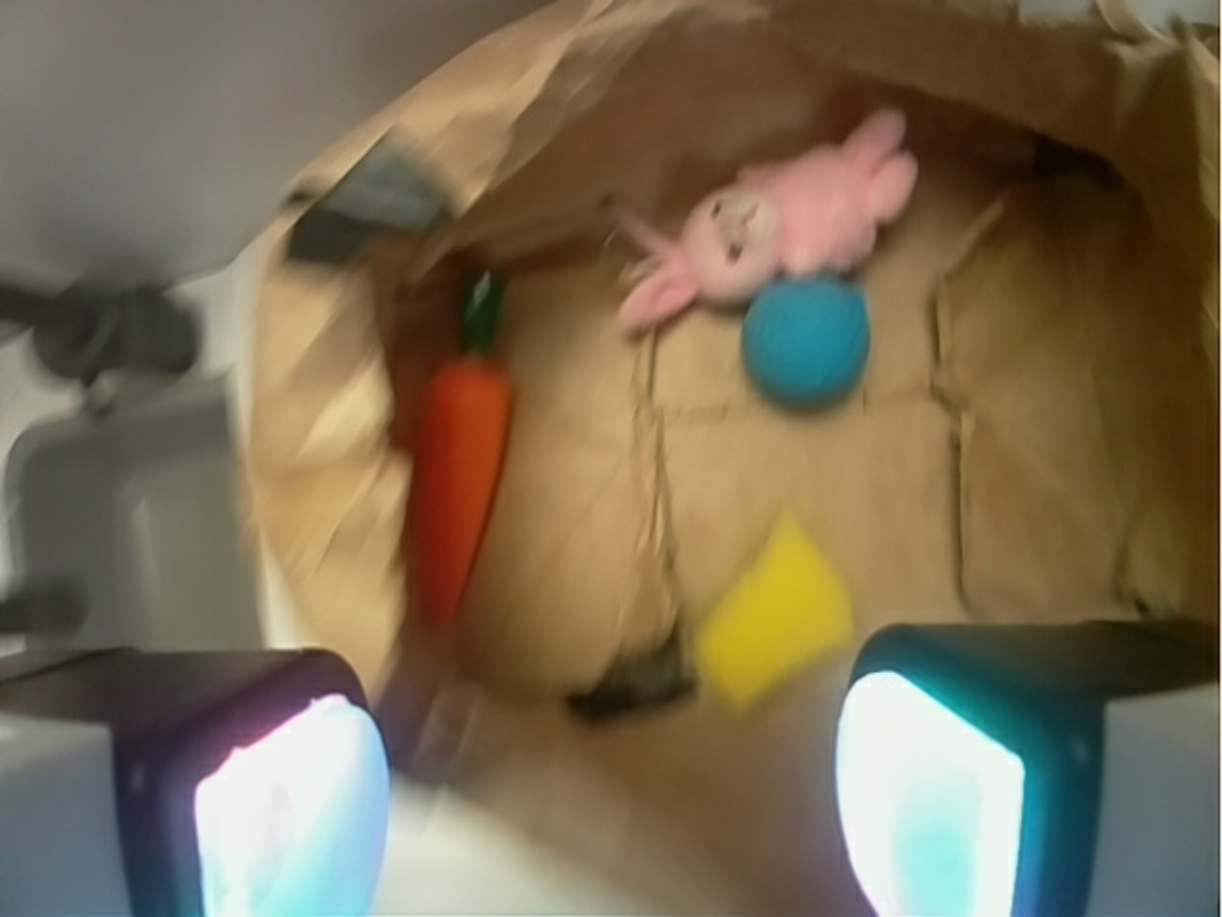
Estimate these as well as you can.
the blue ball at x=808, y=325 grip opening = 0.040 m
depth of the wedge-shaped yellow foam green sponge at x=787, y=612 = 0.202 m
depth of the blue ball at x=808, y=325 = 0.193 m
